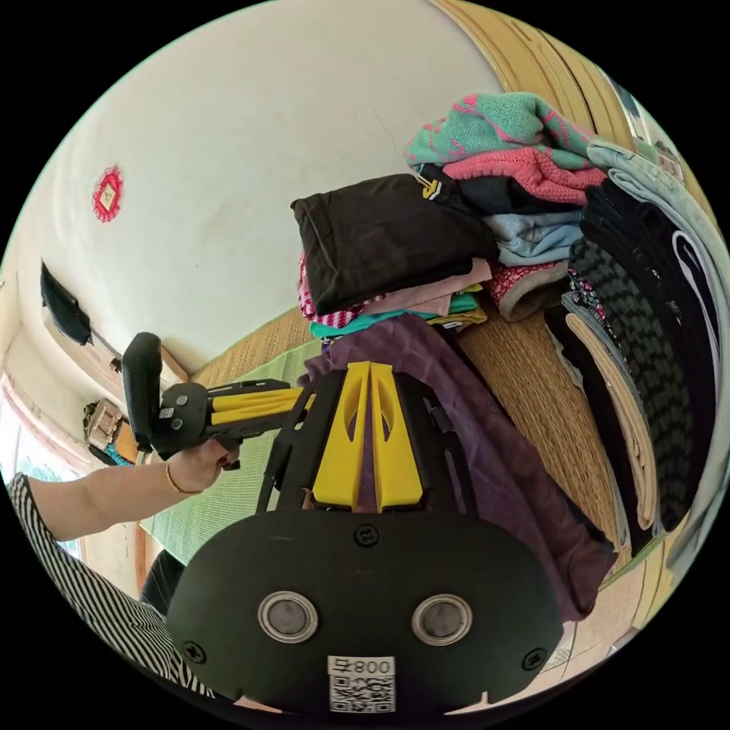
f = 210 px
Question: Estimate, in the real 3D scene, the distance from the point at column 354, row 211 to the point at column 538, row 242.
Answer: 28.3cm

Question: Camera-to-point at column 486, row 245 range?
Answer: 21.7cm

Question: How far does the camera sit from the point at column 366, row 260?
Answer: 22.0cm

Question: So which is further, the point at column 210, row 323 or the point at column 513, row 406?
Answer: The point at column 210, row 323

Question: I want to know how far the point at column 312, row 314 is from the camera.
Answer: 24.3cm

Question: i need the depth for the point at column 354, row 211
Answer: 26.1cm

